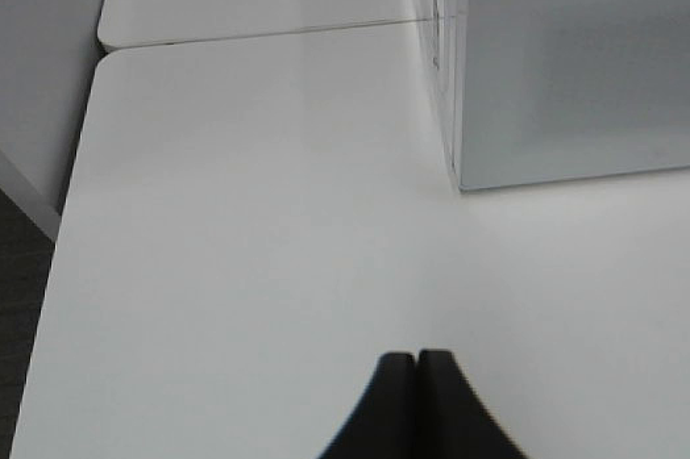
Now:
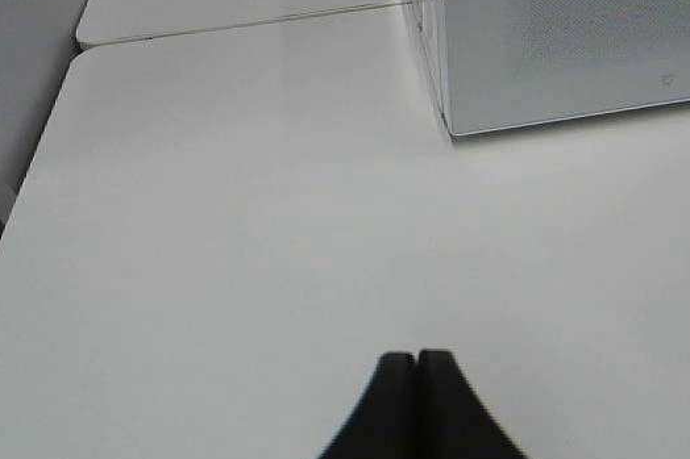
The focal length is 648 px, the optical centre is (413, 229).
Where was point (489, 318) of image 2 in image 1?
[492, 376]
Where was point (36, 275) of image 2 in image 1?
[93, 309]
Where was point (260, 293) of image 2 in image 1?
[293, 339]
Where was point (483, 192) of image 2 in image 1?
[490, 245]
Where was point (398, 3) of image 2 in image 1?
[413, 19]
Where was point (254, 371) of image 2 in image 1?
[293, 416]
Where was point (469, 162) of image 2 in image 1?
[478, 211]
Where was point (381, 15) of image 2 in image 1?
[396, 32]
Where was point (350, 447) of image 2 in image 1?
on the gripper
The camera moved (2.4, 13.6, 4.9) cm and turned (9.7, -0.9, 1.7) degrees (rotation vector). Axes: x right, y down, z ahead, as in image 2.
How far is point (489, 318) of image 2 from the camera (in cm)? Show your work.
Match in image 1: (492, 376)
Lens distortion: small
Without the rotation = (492, 376) rotated by (-9.7, 0.9, -1.7) degrees = (513, 495)
Disparity in y = 495 - 318 = 177 px
Pixels from centre = 495 - 229 = 266 px
Depth = (focal length * move down - pixels from centre * move ahead) / disparity = (648 * 13.6 - 266 * 4.9) / 177 = (8812.8 - 1303.4) / 177 = 7509.4 / 177 = 42.4 cm
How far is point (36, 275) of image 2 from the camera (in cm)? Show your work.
Match in image 1: (93, 309)
Lens distortion: small
Without the rotation = (93, 309) rotated by (-9.7, 0.9, -1.7) degrees = (98, 433)
Disparity in y = 433 - 275 = 158 px
Pixels from centre = 433 - 229 = 204 px
Depth = (focal length * move down - pixels from centre * move ahead) / disparity = (648 * 13.6 - 204 * 4.9) / 158 = (8812.8 - 999.6) / 158 = 7813.2 / 158 = 49.5 cm
